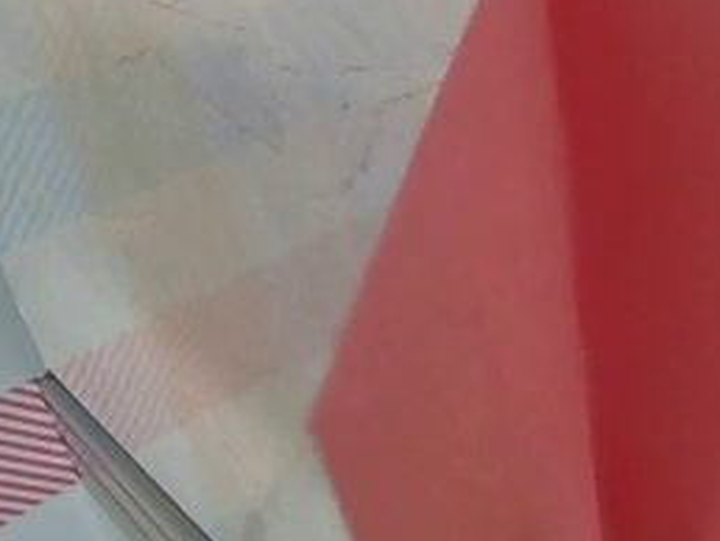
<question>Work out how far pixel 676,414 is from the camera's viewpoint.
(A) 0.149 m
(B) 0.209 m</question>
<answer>(A)</answer>
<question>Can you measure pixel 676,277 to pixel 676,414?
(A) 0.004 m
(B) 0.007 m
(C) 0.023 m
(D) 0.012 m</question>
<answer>(C)</answer>
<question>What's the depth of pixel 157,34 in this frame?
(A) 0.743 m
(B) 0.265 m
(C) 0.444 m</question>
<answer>(B)</answer>
